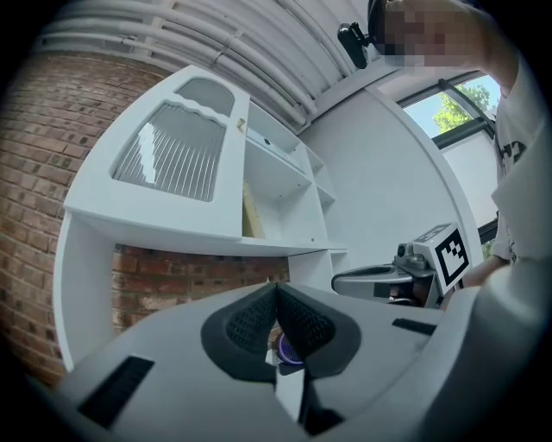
| lens-to-pixel column 220, row 214 distance | 23.1cm |
| depth to pixel column 186, row 179 | 21.0cm |
| pixel column 192, row 284 distance from pixel column 290, row 140 | 91.0cm |
| farther from lens, pixel column 333, row 123 or pixel column 192, row 284 | pixel column 333, row 123 |
| pixel column 375, row 188 → pixel column 333, row 123 length | 92.6cm |
| pixel column 290, row 140 observed depth | 74.4cm |
